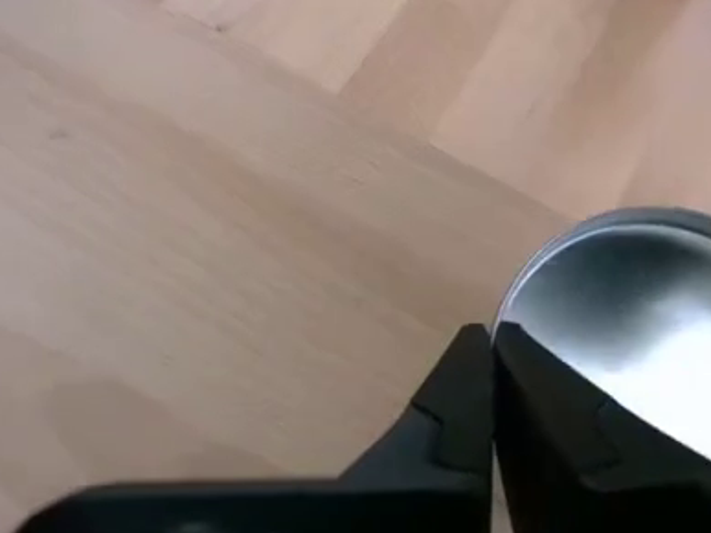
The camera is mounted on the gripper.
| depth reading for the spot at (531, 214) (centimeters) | 21.9 |
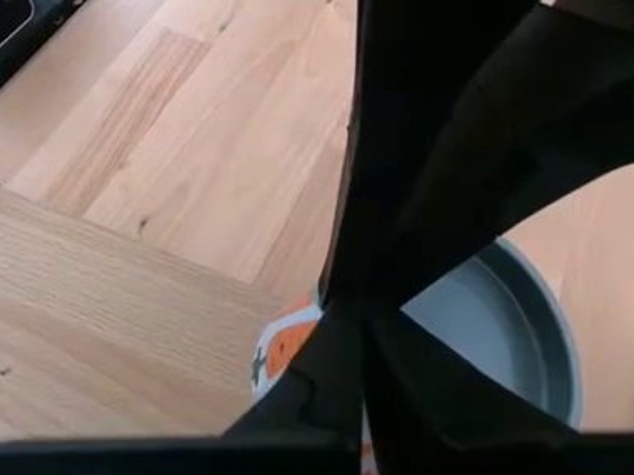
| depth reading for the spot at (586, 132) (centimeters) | 7.8 |
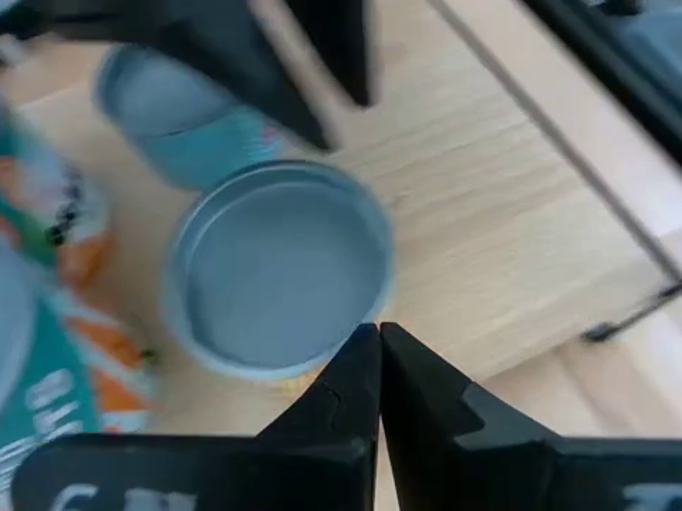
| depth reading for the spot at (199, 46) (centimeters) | 10.0 |
